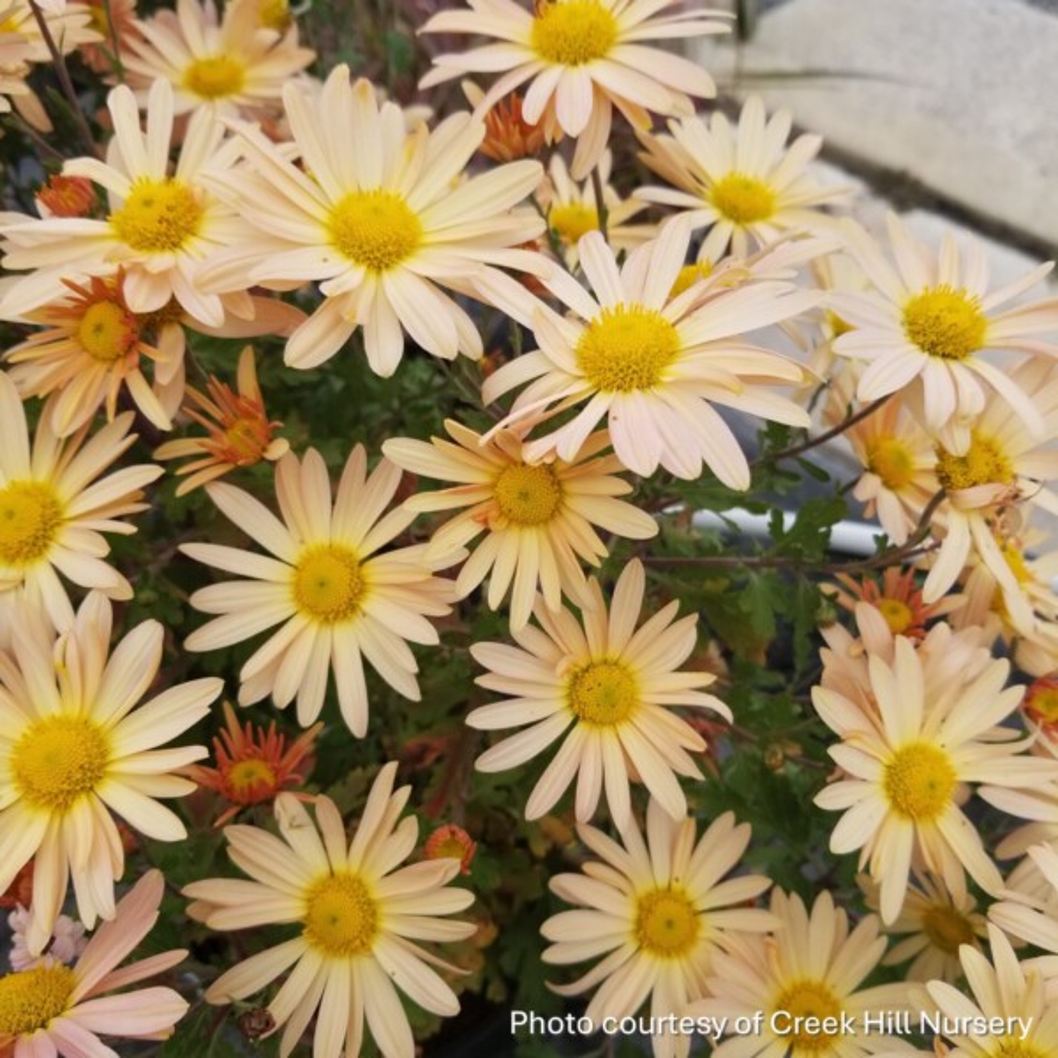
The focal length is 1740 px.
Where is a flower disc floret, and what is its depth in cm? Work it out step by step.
Position in the image: (626, 350)
Opposite edges: (579, 365), (676, 332)
Apparent span = √((676 − 579)² + (365 − 332)²) = 102 px
True span ≈ 1.8 cm
Depth = focal length × true span ÷ apparent span = 1740 × 1.8 ÷ 102 = 30.7 cm
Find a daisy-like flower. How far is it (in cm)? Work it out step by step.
Position in the image: (372, 224)
Opposite edges: (217, 178), (538, 260)
Apparent span = √((538 − 217)² + (260 − 178)²) = 331 px
True span ≈ 6.1 cm
Depth = focal length × true span ÷ apparent span = 1740 × 6.1 ÷ 331 = 32.1 cm
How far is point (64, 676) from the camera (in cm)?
30.8
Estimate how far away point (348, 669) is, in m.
0.321
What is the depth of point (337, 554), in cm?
32.9
